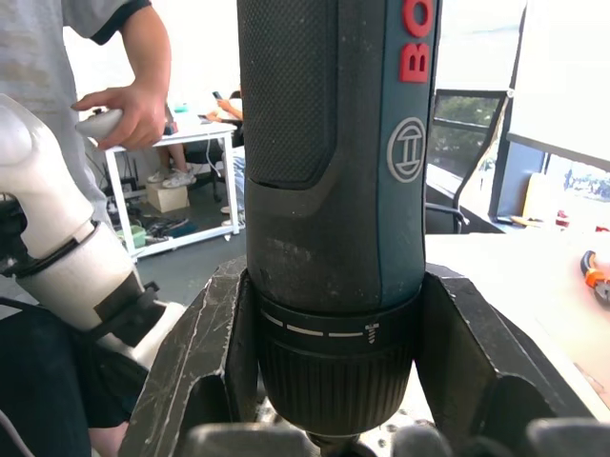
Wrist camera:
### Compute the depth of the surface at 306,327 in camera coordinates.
~0.074 m

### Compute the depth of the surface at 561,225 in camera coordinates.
~1.208 m

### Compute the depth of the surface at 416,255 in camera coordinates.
~0.074 m

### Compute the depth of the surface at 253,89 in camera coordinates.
~0.067 m

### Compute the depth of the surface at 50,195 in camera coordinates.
~0.226 m

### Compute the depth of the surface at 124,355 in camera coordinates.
~0.253 m

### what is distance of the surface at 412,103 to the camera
~0.064 m

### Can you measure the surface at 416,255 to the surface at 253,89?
~0.045 m

